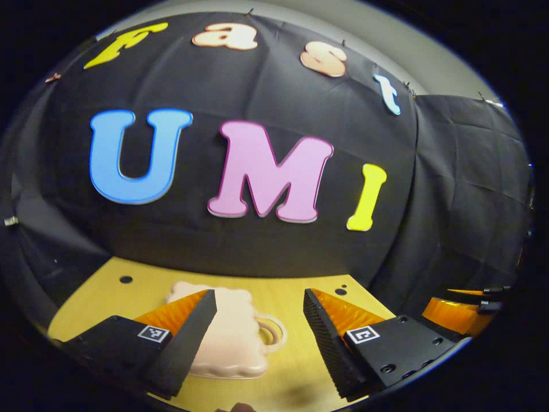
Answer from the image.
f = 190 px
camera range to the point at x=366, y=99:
62 cm
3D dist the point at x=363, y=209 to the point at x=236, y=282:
60 cm
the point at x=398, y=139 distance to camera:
72 cm
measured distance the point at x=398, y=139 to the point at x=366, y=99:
29 cm
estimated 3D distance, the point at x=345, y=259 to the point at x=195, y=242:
62 cm
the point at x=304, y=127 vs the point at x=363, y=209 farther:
the point at x=363, y=209
